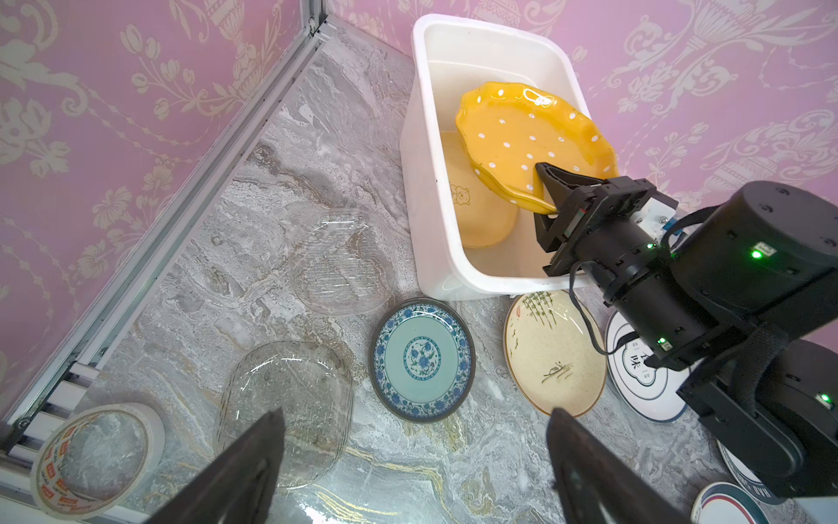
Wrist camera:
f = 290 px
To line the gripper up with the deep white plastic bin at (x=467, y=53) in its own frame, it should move 3 in right and 5 in up.
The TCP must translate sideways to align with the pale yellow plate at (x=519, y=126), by 5 in right.
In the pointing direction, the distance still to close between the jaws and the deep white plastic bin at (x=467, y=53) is 16 in.
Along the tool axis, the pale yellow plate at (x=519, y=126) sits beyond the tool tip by 13 in.
